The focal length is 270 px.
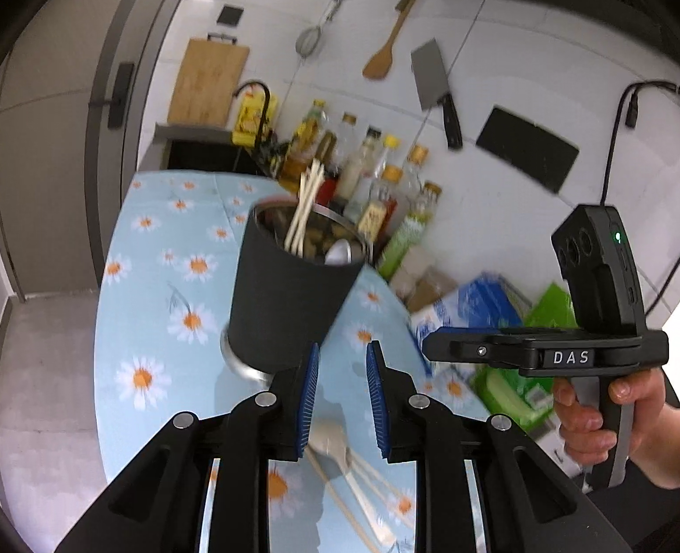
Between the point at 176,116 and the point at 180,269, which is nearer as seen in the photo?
the point at 180,269

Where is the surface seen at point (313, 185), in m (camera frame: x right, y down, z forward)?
(-0.025, -0.087, 0.249)

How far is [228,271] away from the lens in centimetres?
38.1

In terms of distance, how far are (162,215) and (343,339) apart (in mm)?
400

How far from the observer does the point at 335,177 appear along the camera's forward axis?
61.5cm

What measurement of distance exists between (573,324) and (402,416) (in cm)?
35.2

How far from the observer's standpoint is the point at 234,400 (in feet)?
0.78

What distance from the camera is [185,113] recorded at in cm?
80.5

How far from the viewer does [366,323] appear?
407 mm

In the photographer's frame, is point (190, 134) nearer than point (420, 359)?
No

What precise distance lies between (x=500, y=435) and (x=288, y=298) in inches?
6.72

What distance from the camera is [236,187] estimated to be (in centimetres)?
62.9

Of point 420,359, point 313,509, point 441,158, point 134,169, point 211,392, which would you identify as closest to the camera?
point 313,509

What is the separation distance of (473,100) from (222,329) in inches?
22.02

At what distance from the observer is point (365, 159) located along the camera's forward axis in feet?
1.82

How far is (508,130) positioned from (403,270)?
317mm

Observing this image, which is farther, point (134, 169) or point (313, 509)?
point (134, 169)

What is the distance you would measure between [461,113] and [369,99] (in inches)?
11.44

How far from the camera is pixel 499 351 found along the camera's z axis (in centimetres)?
13.2

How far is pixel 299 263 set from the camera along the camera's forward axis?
0.602ft

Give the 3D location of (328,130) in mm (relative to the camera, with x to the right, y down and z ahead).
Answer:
(-29, -346, 576)

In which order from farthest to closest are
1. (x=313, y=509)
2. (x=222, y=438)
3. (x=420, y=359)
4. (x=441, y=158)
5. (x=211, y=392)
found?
(x=441, y=158) → (x=420, y=359) → (x=211, y=392) → (x=313, y=509) → (x=222, y=438)

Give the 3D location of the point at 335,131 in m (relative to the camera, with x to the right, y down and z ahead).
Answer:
(-0.012, -0.345, 0.581)
